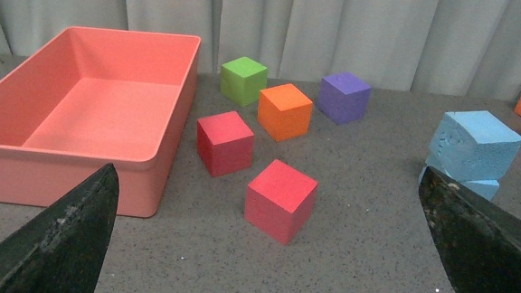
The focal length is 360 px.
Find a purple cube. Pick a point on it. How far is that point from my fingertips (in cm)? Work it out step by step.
Where the fingertips would meet: at (269, 177), depth ≈ 10.2 cm
Purple cube: at (345, 95), depth ≈ 57.6 cm
Ahead = object depth − fingertip depth = 57.6 − 10.2 = 47.4 cm
Right of the fingertips ≈ 16.8 cm
Down from the fingertips ≈ -4.5 cm
Distance = √(ahead² + right² + down²) = √(47.4² + 16.8² + (-4.5)²) = 50.5 cm
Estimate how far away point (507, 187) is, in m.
0.50
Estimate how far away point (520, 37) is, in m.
0.66
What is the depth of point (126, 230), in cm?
40.7
